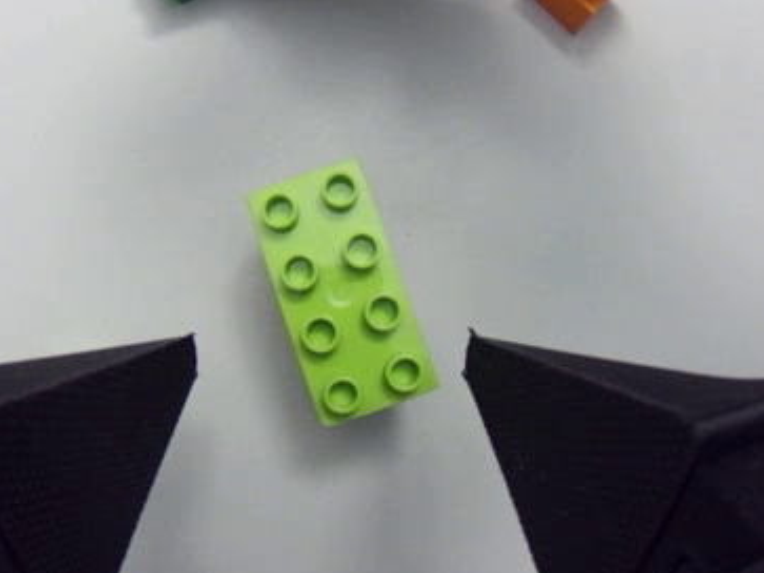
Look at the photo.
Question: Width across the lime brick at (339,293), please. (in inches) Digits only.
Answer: 1.2

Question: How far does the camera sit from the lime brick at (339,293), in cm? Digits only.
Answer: 11.7

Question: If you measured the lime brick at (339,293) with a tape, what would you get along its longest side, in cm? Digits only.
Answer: 6.2

